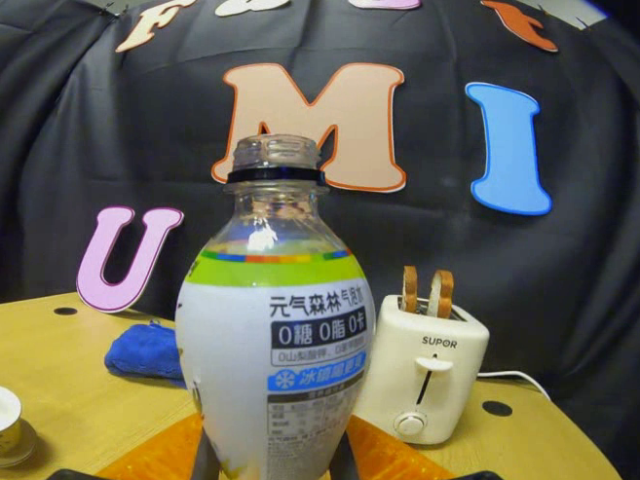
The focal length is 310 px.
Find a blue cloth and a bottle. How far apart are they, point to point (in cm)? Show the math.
Blue cloth: at (142, 353), depth ≈ 39.6 cm
Bottle: at (276, 300), depth ≈ 7.7 cm
Offset across the image ≈ 22.0 cm
Depth offset = 39.6 − 7.7 = 31.9 cm
Total distance = √(offset across the image² + depth offset²) = √(22.0² + 31.9²) = 38.8 cm
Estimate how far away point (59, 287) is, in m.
0.841
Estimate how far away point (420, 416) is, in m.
0.282
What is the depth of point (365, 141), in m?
0.578
